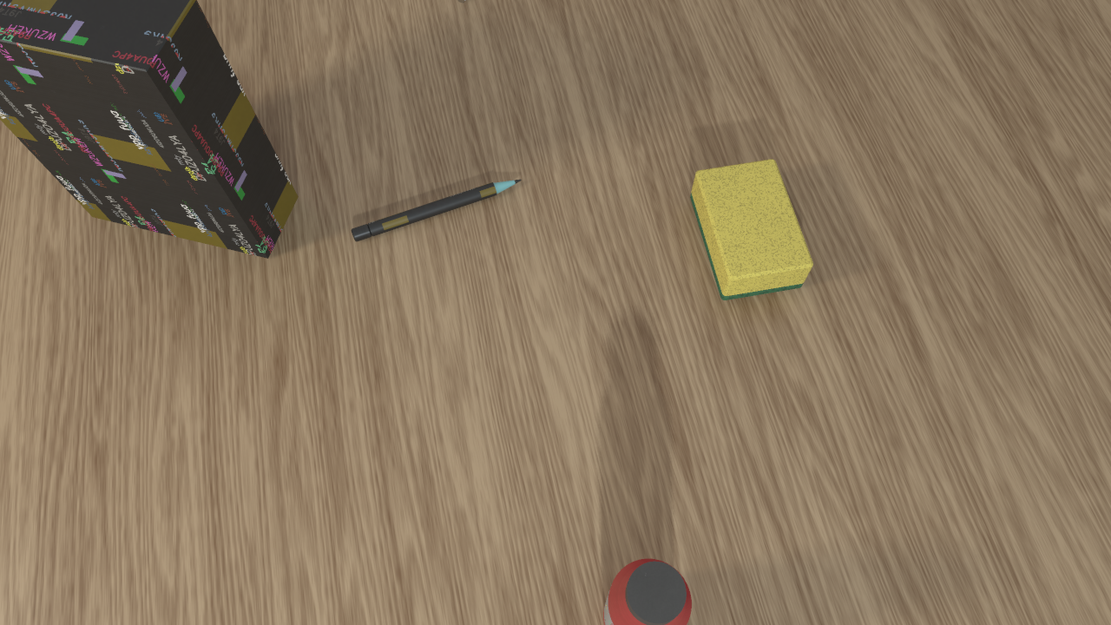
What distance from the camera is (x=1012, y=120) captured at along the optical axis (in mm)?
687

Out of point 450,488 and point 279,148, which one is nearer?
point 450,488

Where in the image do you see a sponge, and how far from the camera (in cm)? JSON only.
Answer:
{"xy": [750, 229], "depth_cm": 60.2}

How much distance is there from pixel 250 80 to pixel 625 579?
542 mm

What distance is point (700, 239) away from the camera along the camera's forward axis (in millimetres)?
639

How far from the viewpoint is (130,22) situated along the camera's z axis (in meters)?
0.468

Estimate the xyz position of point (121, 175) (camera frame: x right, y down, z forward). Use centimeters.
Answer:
(-30.6, -9.6, 57.5)

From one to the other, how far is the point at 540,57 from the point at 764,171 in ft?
0.764

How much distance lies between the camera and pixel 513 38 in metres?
0.736

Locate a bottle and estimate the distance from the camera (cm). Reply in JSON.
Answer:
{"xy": [647, 595], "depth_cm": 41.1}

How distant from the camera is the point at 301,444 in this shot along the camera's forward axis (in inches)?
22.41

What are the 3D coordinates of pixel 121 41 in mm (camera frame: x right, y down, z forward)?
(-246, -154, 462)

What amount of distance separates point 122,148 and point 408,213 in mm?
201

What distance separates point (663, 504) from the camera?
547 millimetres

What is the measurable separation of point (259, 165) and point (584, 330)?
265 mm

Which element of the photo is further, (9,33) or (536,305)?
(536,305)

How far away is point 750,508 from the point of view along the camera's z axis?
54.5cm

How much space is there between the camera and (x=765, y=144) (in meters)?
0.679
